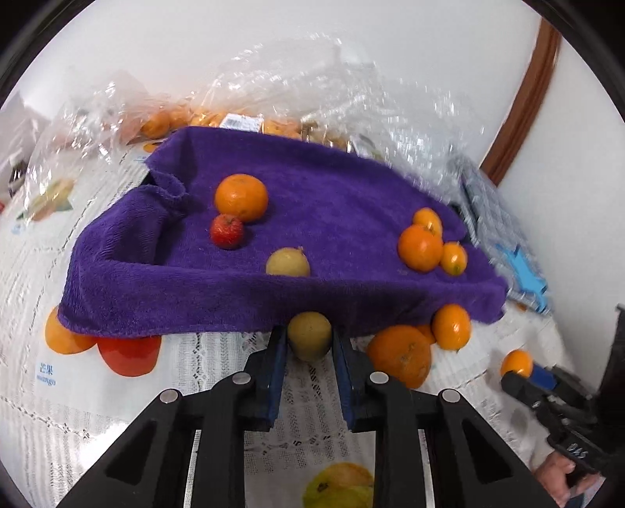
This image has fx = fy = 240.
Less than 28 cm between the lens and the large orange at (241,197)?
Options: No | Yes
Yes
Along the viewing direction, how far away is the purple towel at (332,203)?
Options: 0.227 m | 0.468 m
0.227 m
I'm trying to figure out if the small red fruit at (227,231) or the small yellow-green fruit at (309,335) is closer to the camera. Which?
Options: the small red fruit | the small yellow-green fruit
the small yellow-green fruit
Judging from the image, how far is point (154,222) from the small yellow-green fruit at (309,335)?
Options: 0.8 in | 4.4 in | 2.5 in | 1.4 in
4.4 in
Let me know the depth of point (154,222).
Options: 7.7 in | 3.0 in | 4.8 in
4.8 in
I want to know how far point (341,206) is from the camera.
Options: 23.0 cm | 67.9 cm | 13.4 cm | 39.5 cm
23.0 cm
